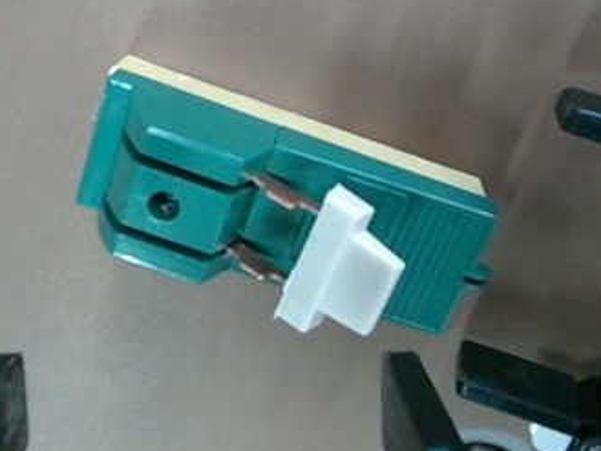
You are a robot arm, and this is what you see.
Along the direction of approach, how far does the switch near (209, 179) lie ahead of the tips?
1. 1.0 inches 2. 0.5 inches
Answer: 1. 1.0 inches
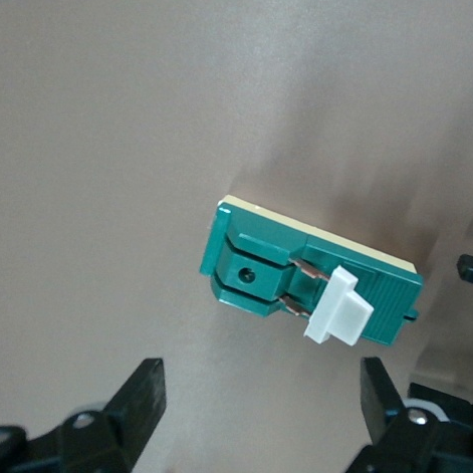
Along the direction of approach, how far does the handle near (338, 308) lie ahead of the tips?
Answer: 0.9 inches
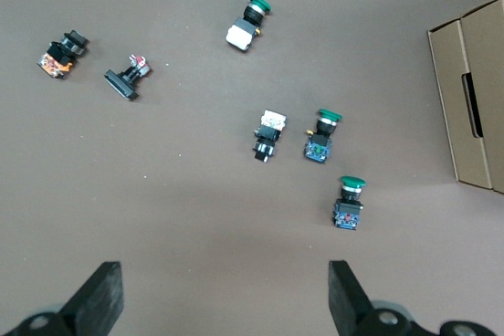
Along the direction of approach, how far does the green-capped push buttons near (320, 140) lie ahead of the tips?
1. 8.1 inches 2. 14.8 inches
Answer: 2. 14.8 inches
